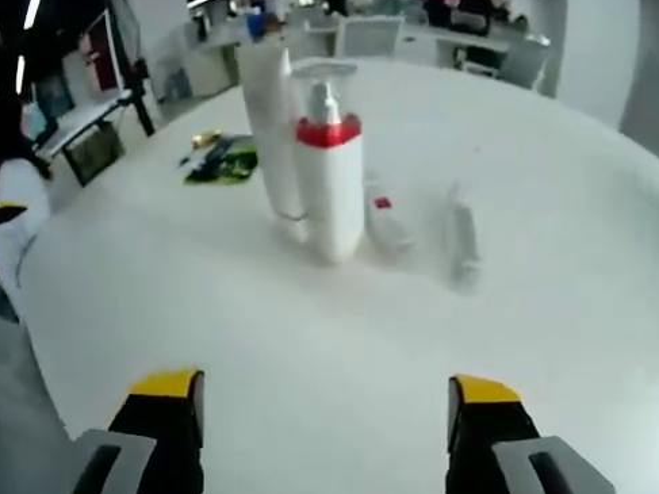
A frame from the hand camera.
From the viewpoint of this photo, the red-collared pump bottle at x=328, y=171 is 18.8 centimetres away.
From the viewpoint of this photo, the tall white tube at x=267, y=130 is 19.9 centimetres away.
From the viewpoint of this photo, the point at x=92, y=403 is 16.8 centimetres away.
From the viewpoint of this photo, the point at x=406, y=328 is 21.3 centimetres away.
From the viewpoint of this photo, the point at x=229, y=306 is 23.8 centimetres away.
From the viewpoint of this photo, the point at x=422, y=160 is 36.9 centimetres away.
